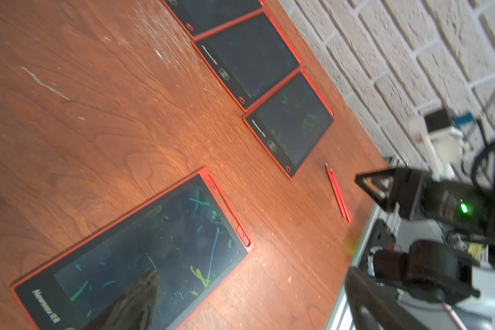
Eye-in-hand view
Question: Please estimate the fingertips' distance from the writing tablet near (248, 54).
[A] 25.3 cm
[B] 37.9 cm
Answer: B

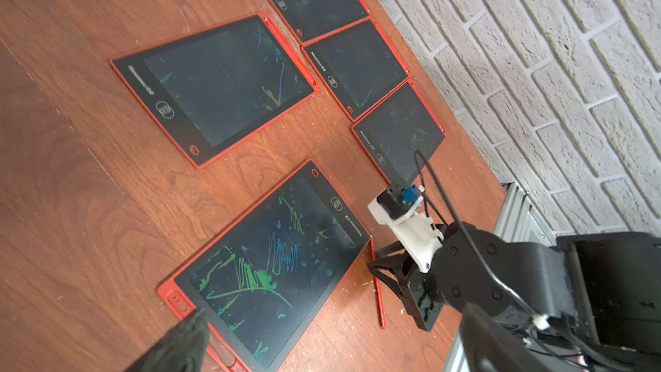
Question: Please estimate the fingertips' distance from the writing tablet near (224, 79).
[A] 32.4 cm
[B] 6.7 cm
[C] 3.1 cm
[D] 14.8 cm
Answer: A

